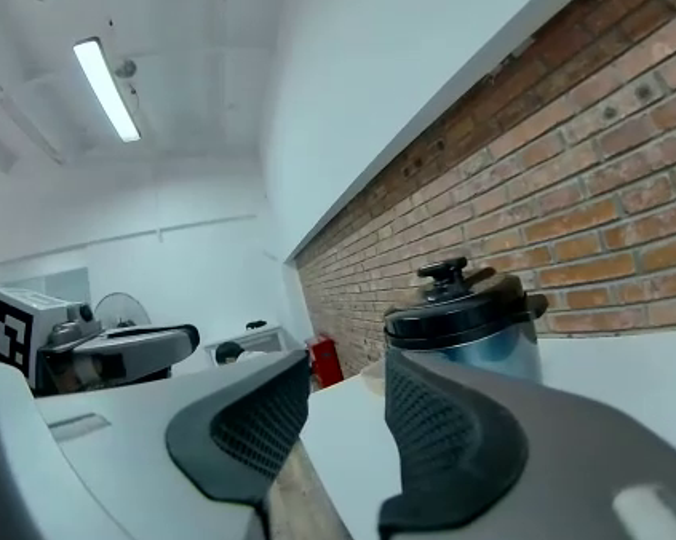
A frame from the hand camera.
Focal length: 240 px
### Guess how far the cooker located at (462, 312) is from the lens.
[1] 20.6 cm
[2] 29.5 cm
[2] 29.5 cm

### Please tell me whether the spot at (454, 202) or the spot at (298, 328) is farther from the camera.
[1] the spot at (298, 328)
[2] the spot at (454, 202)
[1] the spot at (298, 328)

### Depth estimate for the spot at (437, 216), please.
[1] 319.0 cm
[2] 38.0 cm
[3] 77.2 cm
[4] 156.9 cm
[3] 77.2 cm

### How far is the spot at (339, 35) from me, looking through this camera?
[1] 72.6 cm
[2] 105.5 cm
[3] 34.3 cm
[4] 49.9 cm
[1] 72.6 cm

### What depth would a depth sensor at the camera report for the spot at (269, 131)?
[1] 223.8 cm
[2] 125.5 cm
[1] 223.8 cm

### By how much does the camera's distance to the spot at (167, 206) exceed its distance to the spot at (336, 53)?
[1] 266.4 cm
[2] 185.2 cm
[2] 185.2 cm

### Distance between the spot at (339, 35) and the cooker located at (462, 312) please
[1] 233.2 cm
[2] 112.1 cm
[2] 112.1 cm

